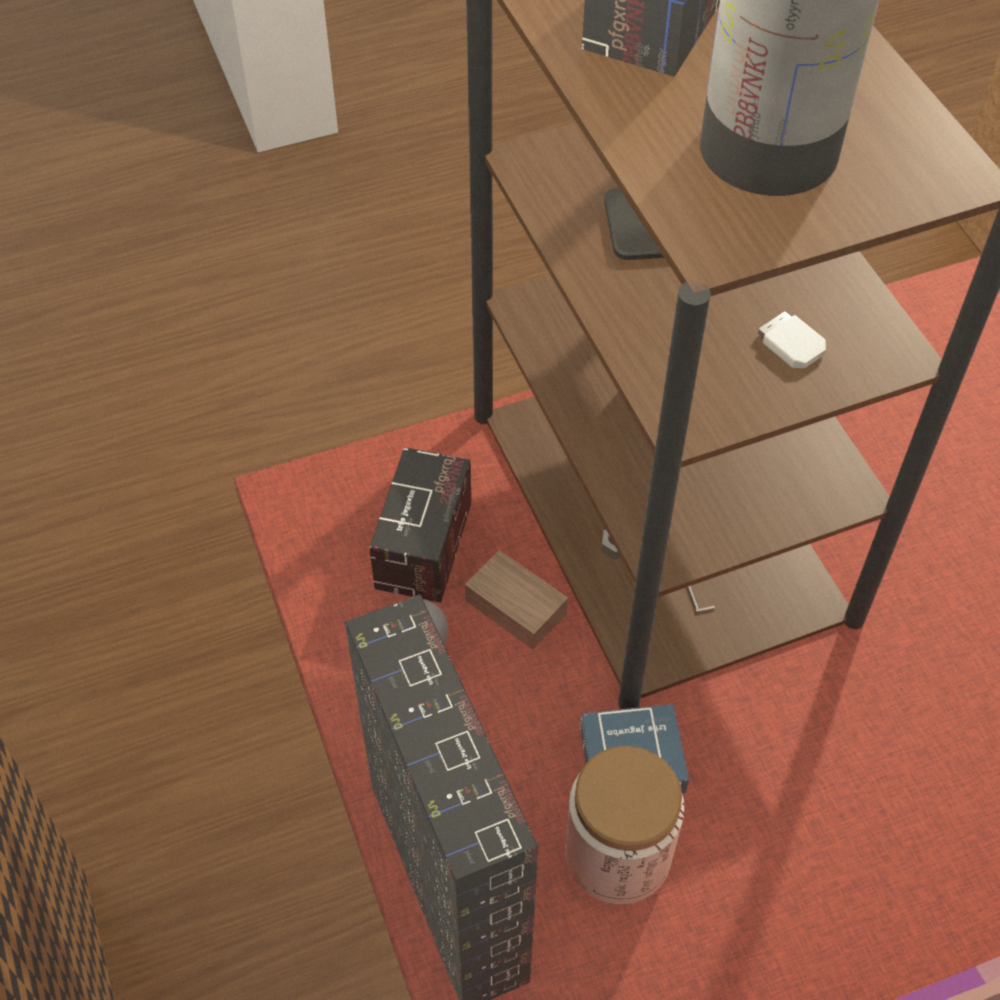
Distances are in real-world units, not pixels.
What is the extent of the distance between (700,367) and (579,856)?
38.7 cm

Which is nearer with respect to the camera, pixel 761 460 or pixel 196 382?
pixel 761 460

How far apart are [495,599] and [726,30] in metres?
0.600

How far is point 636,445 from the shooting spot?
120.8cm

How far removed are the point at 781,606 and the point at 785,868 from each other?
0.802ft

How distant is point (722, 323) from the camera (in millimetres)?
1060

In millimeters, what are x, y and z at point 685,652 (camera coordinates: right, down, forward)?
(164, 135, 1287)

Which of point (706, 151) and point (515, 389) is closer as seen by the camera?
point (706, 151)

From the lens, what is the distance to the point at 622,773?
3.600 feet

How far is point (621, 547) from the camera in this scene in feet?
3.769

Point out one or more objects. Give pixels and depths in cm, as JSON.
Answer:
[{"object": "jar", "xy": [623, 824], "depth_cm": 107.4}]

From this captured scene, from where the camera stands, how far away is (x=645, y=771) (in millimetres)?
1098

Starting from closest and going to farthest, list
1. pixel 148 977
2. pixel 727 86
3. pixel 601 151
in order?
pixel 727 86, pixel 601 151, pixel 148 977

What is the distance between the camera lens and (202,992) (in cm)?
188.6

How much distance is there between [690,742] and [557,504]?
0.876 feet

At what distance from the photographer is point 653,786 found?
109.1cm

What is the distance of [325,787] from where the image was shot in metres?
2.052

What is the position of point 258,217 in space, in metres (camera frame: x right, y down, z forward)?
(-0.451, -0.527, 2.714)
